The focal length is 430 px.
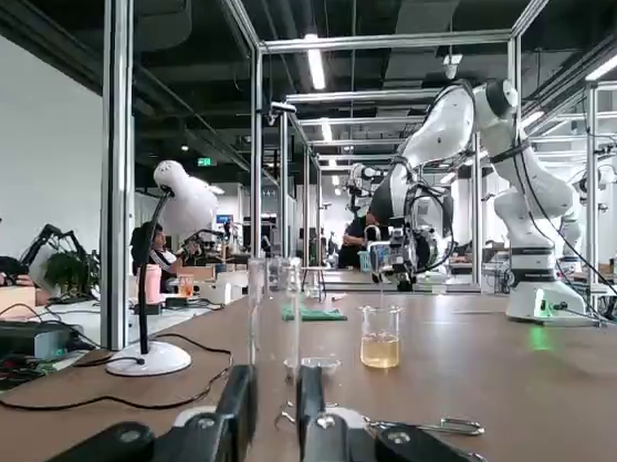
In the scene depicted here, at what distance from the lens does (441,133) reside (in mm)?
862

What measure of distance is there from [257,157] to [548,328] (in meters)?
1.546

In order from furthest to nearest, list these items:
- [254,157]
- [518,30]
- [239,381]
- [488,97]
[254,157] > [518,30] > [488,97] > [239,381]

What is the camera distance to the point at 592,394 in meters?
0.588

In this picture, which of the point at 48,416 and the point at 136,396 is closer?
the point at 48,416

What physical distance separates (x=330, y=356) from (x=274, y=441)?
0.694 m

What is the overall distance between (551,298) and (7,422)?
124.1 cm

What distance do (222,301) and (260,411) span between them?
1.573 m

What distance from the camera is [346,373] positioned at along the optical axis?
2.282ft

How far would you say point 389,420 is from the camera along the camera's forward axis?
1.622 feet

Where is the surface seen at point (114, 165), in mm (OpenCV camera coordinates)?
(-377, -127, 829)

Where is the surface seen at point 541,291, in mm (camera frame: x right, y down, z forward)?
(642, 167, 1183)

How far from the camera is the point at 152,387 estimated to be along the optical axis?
2.010ft

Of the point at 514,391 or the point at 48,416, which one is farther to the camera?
the point at 514,391

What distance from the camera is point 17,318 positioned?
119.7 centimetres

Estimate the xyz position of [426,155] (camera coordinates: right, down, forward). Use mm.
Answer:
(234, -150, 865)

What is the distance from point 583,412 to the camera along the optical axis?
1.700ft

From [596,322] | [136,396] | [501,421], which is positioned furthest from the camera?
[596,322]

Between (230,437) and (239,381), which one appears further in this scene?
(239,381)

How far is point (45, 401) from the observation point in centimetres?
54.6

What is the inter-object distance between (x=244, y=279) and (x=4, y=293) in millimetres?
957

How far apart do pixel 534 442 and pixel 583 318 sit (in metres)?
0.876

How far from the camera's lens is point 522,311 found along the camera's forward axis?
1211mm
